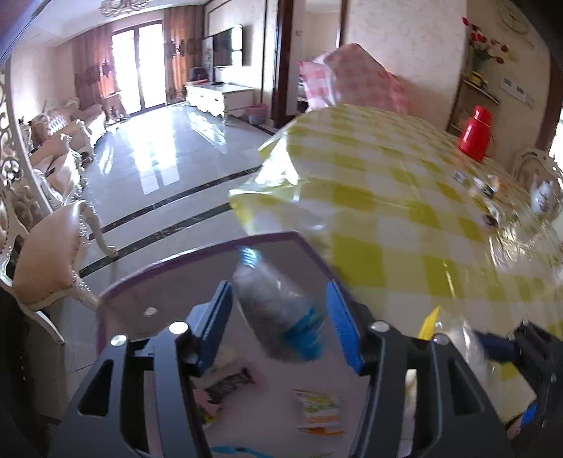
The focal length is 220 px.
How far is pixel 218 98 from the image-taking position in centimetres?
254.6

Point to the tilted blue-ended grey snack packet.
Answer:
[278, 317]

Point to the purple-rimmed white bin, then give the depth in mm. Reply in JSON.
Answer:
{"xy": [197, 252], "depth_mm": 222}

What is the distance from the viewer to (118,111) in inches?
115.69

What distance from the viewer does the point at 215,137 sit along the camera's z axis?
240.4cm

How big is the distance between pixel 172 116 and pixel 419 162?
4.010 meters

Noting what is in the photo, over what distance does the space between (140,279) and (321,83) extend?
1.302 m

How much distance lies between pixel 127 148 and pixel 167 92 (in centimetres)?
224.2

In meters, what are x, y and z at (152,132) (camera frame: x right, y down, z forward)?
(-1.931, -1.491, 2.591)

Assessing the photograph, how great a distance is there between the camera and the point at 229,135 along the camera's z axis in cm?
245.3

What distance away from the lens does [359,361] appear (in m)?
0.063

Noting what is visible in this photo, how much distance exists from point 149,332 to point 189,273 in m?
0.080

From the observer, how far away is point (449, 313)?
0.167m

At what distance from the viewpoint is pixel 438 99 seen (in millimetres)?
969

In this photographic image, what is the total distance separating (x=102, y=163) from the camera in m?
1.971

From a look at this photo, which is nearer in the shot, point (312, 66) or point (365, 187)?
point (365, 187)

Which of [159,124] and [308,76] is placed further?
[159,124]

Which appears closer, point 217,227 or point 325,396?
point 325,396

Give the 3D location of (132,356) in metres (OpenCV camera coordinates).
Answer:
(-0.056, 0.047, 0.057)
